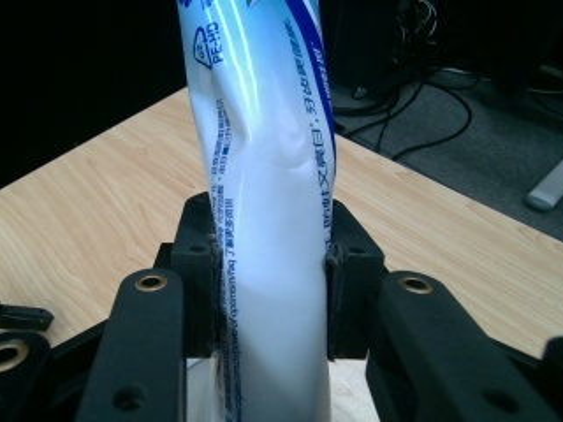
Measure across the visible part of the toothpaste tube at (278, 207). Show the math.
Physical span ≈ 2.6 cm
Opposite edges: (214, 213), (331, 203)
Span in the image = sqrt((331 - 214)^2 + (213 - 203)^2) = 117 px
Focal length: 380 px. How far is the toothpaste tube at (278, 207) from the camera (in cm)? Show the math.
Depth = focal length * physical span / span in the image = 380 * 2.6 / 117 = 8.4 cm
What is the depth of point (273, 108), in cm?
7.9
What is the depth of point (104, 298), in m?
0.338
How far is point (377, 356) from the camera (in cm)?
7.5
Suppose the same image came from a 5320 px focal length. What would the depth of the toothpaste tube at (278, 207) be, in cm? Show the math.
Depth = focal length * physical span / span in the image = 5320 * 2.6 / 117 = 118.2 cm
